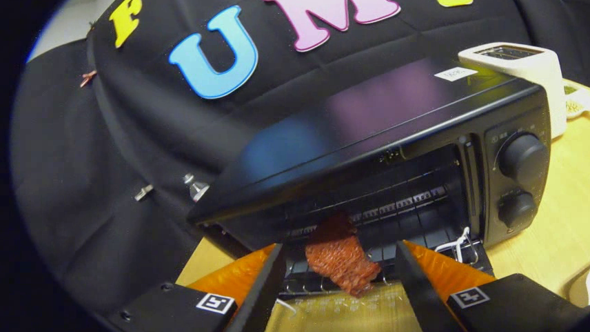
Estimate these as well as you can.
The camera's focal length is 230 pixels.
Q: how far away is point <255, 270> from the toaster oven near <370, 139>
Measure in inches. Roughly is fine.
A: That's roughly 4 in.
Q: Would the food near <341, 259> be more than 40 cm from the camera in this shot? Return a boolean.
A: False
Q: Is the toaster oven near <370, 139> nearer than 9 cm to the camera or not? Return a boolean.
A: False
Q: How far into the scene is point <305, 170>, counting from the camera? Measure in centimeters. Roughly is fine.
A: Its depth is about 14 cm.
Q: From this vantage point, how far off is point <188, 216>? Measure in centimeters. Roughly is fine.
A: The camera is 20 cm from point <188, 216>.
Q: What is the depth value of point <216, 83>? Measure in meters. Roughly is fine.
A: Approximately 0.69 m.
